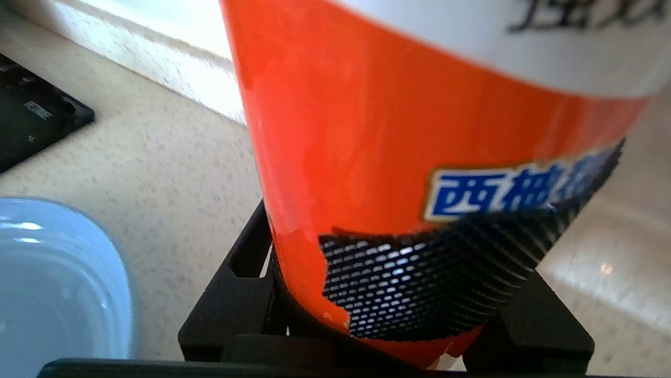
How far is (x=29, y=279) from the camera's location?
17.2cm

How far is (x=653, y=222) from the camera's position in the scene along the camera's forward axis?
14.1 centimetres

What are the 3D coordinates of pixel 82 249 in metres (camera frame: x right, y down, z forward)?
(-0.130, 0.029, 0.174)

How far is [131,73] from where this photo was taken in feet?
1.027

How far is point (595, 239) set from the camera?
6.16 inches

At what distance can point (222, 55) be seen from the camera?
243mm

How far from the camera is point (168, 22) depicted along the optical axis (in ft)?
0.848

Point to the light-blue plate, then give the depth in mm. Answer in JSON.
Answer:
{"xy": [57, 284], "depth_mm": 170}

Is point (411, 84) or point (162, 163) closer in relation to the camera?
point (411, 84)

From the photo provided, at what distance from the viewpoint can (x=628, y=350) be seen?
6.04 inches

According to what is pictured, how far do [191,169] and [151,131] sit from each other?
5.8cm

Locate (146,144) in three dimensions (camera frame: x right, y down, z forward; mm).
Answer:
(-138, -35, 247)

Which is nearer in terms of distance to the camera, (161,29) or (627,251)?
(627,251)

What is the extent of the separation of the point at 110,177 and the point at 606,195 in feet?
0.912

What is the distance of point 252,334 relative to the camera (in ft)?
0.223

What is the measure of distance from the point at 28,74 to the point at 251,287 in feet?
1.195

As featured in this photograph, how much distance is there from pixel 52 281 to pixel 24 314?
1.7cm

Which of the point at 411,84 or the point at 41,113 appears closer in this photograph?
the point at 411,84
